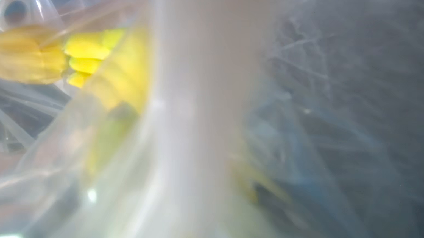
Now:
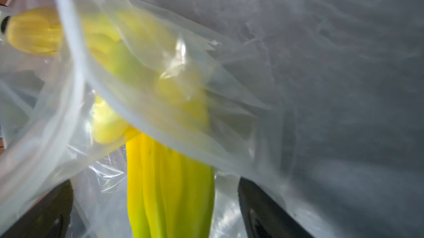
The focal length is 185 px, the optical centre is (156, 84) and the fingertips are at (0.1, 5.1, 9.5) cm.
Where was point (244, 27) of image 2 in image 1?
[287, 24]
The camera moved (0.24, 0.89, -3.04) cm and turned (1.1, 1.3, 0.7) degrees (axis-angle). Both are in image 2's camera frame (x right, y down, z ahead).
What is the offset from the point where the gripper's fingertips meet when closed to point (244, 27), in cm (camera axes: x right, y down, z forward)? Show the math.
Match in image 1: (287, 24)
Lens distortion: small
With the camera's turn undone = (287, 24) rotated by (-1.1, -1.3, -0.7) degrees = (279, 27)
Disparity in x = 279 − 244 = 35 px
Pixels from centre = 279 − 156 = 123 px
Depth = (focal length × move right − pixels from centre × move ahead) / disparity = (185 × 0.24 − 123 × (-3.04)) / 35 = (44.4 − (-373.92)) / 35 = 418.32 / 35 = 12.0 cm
Right of the camera ≈ 5.7 cm
Down from the camera ≈ -3.4 cm
From the fingertips = (right, down, depth) − fingertips = (5.7, -3.4, 12.0) − (0.1, 5.1, 9.5) = (5.6, -8.5, 2.5) cm
Between the fingers? no
